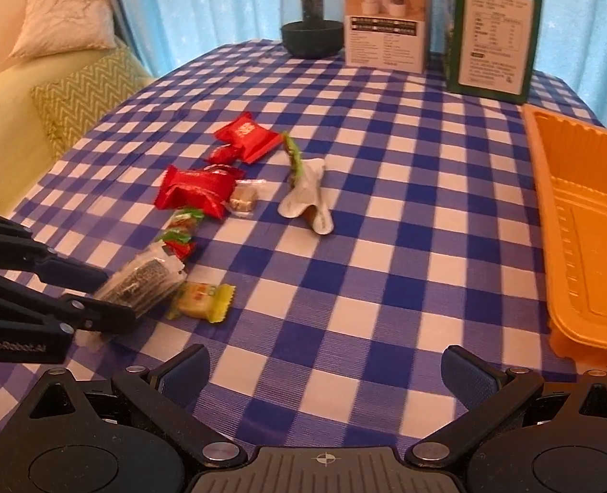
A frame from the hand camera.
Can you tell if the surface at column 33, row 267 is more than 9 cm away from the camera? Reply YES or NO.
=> YES.
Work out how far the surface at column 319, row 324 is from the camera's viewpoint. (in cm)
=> That's 22.1 cm.
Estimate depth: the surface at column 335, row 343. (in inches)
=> Maybe 8.3 in.
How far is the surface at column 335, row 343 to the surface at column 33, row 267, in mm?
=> Looks like 197 mm.
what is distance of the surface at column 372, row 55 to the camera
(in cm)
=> 53.3 cm, roughly.
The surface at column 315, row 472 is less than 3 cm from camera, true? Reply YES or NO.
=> NO.
